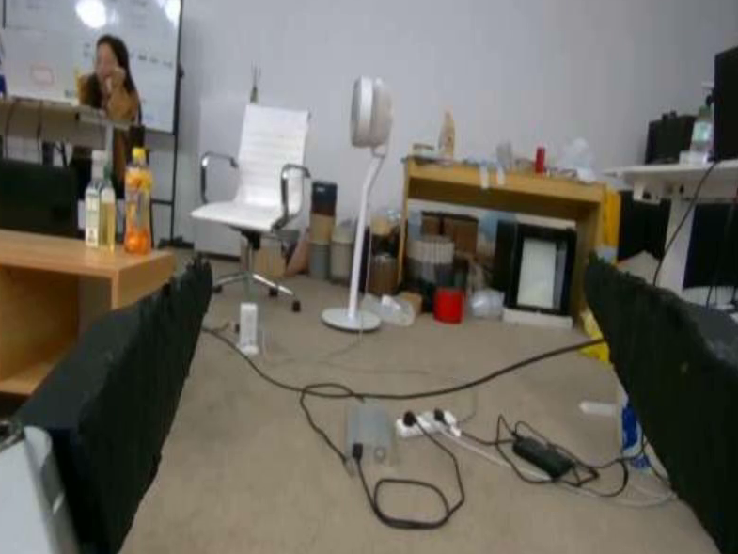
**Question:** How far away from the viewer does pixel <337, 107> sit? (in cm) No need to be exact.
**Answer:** 410 centimetres.

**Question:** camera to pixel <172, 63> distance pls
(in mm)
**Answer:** 3881 millimetres.

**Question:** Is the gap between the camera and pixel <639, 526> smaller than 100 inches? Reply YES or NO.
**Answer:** YES.

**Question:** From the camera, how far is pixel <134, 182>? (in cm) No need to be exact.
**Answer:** 124 centimetres.

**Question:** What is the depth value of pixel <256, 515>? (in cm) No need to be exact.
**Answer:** 104 centimetres.

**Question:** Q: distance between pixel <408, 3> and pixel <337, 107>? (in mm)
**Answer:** 938 millimetres.

